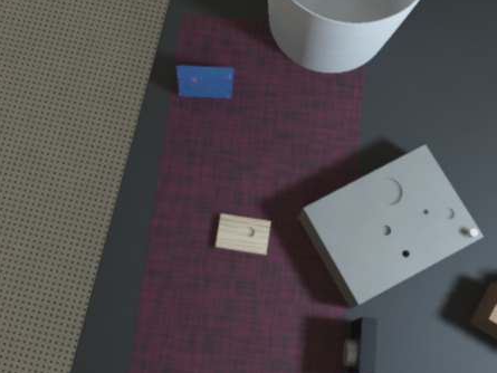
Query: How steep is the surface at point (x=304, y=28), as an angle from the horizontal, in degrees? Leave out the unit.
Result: 85
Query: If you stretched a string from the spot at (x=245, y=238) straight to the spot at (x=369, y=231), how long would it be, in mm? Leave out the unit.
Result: 183
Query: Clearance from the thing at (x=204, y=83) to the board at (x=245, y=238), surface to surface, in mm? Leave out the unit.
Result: 192
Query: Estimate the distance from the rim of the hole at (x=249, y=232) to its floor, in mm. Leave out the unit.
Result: 5
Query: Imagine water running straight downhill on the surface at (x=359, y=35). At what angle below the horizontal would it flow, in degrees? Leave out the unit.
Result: 85
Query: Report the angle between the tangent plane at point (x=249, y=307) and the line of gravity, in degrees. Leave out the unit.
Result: 90
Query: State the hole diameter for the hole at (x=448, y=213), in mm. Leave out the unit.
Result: 17
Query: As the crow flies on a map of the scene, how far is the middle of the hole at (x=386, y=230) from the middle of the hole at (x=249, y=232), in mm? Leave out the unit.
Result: 194
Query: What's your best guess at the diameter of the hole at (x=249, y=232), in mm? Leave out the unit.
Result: 17
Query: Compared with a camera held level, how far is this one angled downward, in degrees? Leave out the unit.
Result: 75
